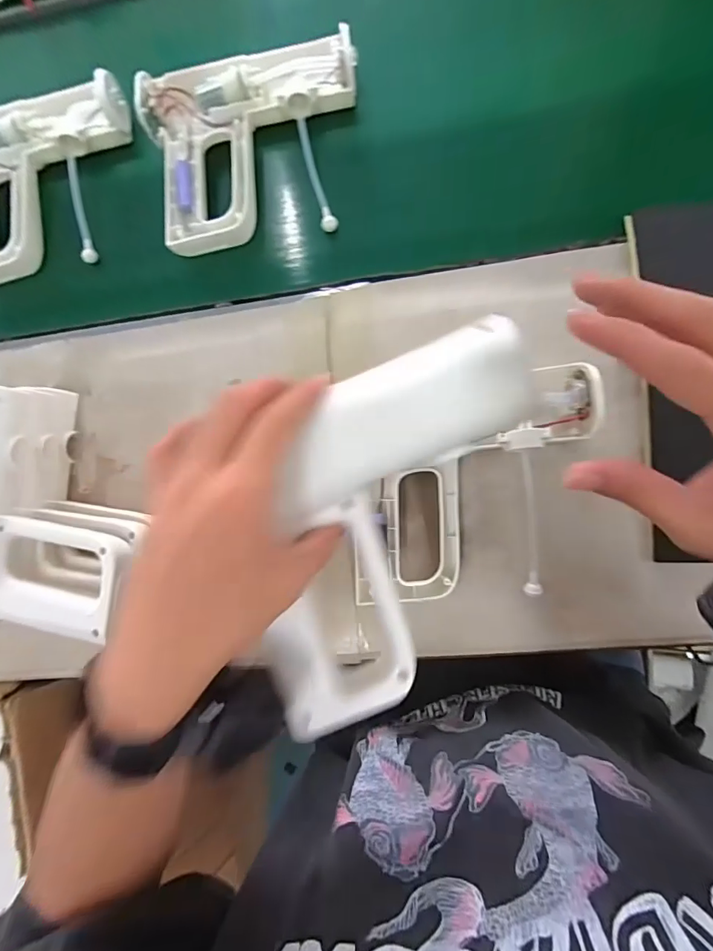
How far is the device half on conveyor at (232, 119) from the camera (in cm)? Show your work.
Endpoints: (135, 114), (357, 65)
True span ≈ 22.6 cm
Apparent span = √((357 − 135)² + (114 − 65)²) = 227 px
Focal length ≈ 450 px
Distance from the camera = focal length × true span ÷ apparent span = 450 × 22.6 ÷ 227 = 44.8 cm
